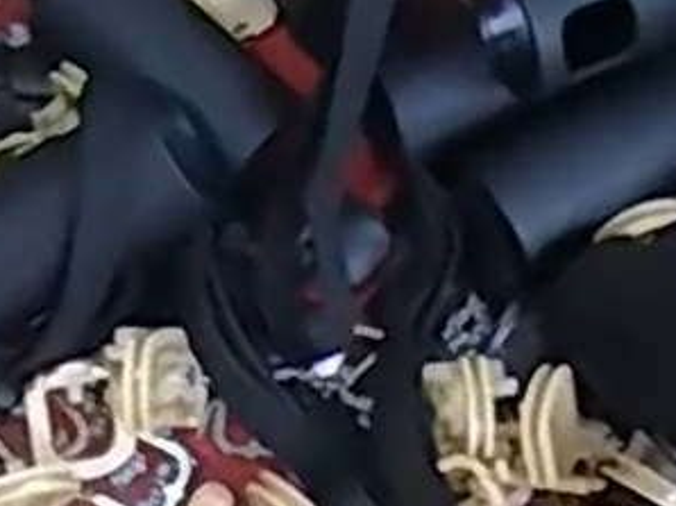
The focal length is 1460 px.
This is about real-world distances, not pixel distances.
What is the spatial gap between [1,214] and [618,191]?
13.2 cm

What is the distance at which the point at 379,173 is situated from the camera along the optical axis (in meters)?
0.345

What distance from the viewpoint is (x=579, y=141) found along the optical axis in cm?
31.8

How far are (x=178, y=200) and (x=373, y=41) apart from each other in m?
0.052

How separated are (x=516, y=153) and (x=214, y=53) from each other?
0.262 ft

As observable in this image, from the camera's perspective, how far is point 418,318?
315 mm

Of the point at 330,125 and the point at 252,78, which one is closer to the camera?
the point at 330,125

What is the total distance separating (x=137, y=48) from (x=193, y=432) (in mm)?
93

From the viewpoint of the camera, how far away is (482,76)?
32.5 centimetres

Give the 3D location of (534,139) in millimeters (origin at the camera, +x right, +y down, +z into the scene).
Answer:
(43, -25, 319)

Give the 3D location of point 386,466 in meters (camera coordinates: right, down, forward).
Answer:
(0.010, 0.043, 0.294)

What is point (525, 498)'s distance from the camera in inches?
12.03

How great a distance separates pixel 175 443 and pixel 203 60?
0.095 m

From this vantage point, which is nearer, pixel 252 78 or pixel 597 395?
pixel 597 395

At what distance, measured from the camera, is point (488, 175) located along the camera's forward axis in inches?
12.56

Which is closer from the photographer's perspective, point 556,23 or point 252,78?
point 556,23

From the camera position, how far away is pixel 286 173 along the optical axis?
12.50 inches

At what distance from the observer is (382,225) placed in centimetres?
33.5

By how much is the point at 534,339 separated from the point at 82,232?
0.321ft

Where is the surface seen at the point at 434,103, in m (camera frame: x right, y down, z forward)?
(0.021, -0.033, 0.325)

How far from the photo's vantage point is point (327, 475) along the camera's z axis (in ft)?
0.962
